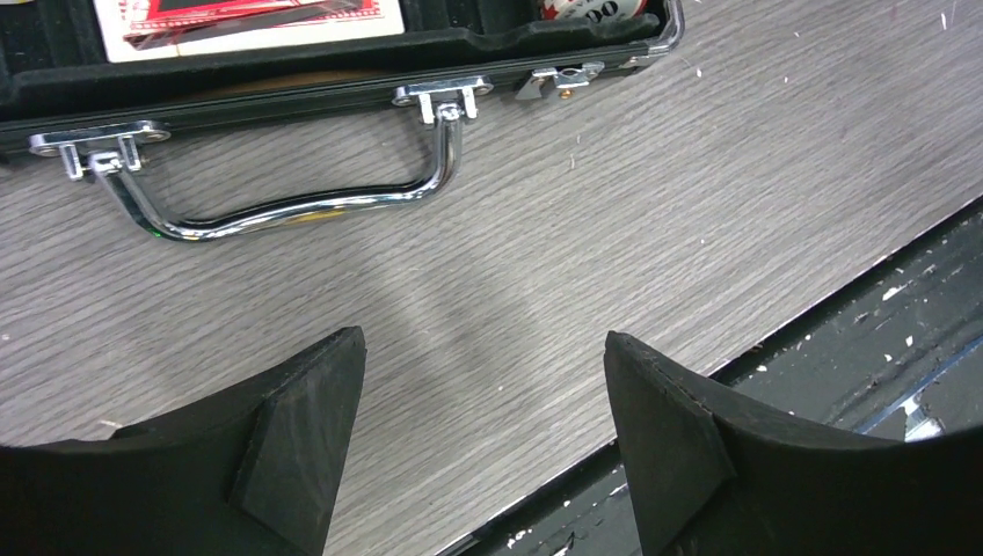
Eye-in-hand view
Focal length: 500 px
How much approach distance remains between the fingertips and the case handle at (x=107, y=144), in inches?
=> Ignoring sideways offset, the case handle at (x=107, y=144) is ahead of the fingertips along the tool axis by 1.6 inches.
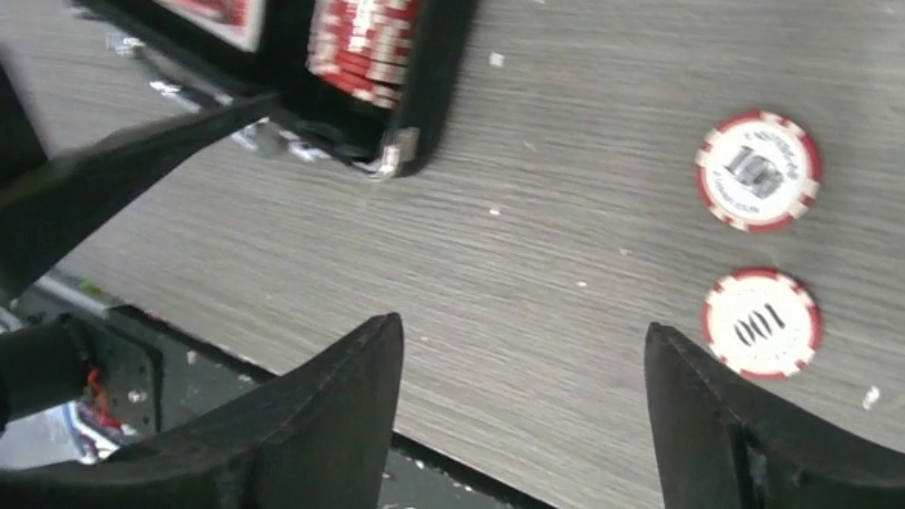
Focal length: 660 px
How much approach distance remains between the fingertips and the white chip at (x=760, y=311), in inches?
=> Ignoring sideways offset, the white chip at (x=760, y=311) is ahead of the fingertips along the tool axis by 2.0 inches.
